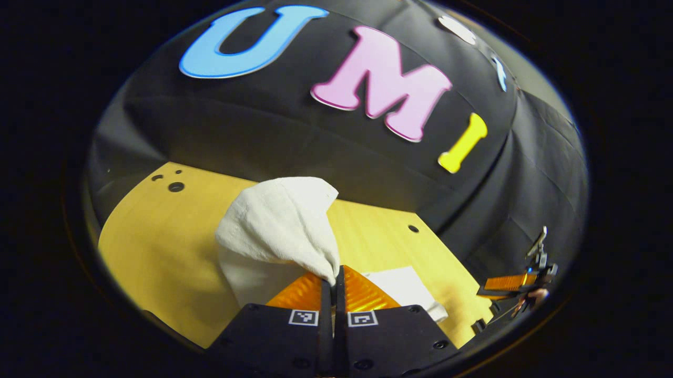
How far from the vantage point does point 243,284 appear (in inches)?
5.61

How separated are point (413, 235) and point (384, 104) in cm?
55.3

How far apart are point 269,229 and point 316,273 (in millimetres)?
50

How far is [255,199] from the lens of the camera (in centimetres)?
12.0

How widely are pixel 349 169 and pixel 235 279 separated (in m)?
0.455

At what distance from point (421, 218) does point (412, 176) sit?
38.2 centimetres

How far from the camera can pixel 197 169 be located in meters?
0.451

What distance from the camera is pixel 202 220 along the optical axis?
289 mm

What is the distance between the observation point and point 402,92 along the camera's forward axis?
34.4 centimetres

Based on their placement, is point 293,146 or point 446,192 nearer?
point 293,146

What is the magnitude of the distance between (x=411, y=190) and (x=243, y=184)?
0.624m

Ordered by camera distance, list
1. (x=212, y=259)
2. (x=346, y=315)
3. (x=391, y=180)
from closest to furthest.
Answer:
(x=346, y=315) → (x=212, y=259) → (x=391, y=180)

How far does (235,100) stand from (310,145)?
25.0cm

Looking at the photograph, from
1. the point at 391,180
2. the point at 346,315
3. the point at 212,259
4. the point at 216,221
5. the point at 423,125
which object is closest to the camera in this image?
the point at 346,315

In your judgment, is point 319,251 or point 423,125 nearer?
point 319,251

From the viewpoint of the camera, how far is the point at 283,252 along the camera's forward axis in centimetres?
11.0

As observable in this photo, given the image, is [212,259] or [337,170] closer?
[212,259]

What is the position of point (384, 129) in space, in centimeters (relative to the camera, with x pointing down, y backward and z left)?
(-19.9, -42.7, -13.4)

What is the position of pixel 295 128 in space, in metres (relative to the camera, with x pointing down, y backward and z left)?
(-0.186, -0.391, 0.104)

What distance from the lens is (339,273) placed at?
0.115 meters

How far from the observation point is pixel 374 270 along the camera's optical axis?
14.69 inches

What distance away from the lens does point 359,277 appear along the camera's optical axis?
0.106 metres

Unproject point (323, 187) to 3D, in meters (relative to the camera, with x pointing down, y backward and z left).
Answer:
(-0.006, -0.164, 0.013)
